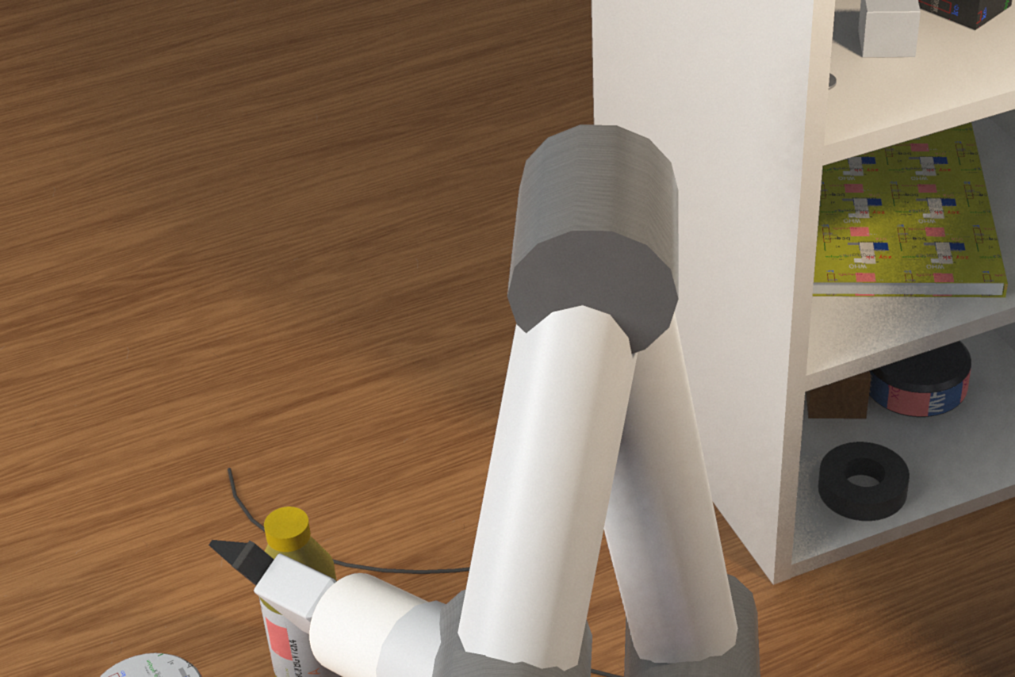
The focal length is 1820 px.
Q: distance from camera to the book @ (909, 223)? No need to be exact.
A: 1.4m
Q: i need the depth for the can @ (924, 381)
No need to be exact.
A: 1.5m
Q: Which is nearer to us in this shot, the surface at (239, 107) or the cube @ (889, 28)?
A: the cube @ (889, 28)
